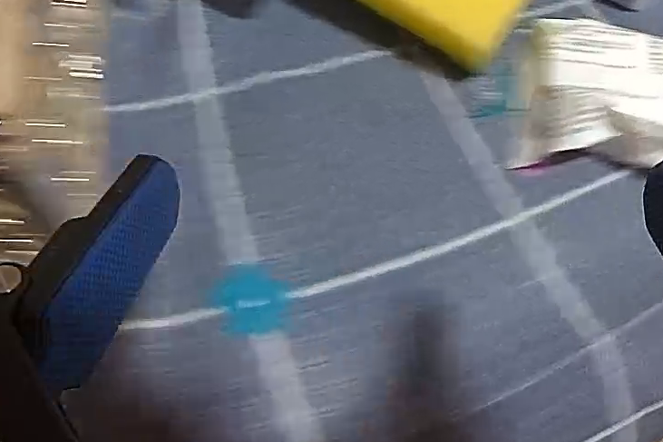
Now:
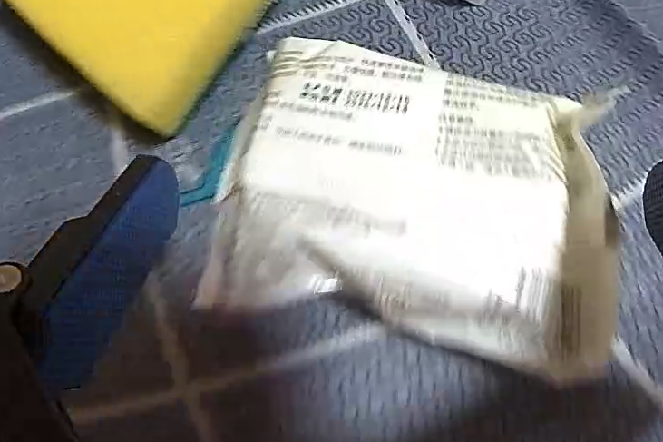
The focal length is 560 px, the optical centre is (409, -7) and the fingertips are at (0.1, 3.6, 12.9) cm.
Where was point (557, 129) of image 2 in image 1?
out of view
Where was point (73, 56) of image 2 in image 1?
[415, 19]
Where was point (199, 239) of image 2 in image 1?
[499, 132]
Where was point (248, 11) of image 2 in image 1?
out of view
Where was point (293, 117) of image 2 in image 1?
[569, 53]
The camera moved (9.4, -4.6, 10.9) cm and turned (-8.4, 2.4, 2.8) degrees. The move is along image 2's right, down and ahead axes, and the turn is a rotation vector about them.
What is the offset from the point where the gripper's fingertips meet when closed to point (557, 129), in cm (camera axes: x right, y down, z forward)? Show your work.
Same point in image 1: out of view, so can't triangulate
Estimated depth ≈ 13.8 cm
Right of the camera ≈ 3.8 cm
Down from the camera ≈ 3.5 cm
Offset = (right, down, depth) - fingertips = (3.8, 3.5, 13.8) - (0.1, 3.6, 12.9) = (3.7, -0.1, 0.9) cm
Between the fingers? maybe
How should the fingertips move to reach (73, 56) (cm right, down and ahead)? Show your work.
Same point in image 1: (415, 19)
Lens distortion: too large to triangulate
Estimated depth ≈ 14.2 cm
Right of the camera ≈ -9.8 cm
Down from the camera ≈ 1.8 cm
Offset = (right, down, depth) - fingertips = (-9.8, 1.8, 14.2) - (0.1, 3.6, 12.9) = (-9.9, -1.8, 1.3) cm
Between the fingers? no
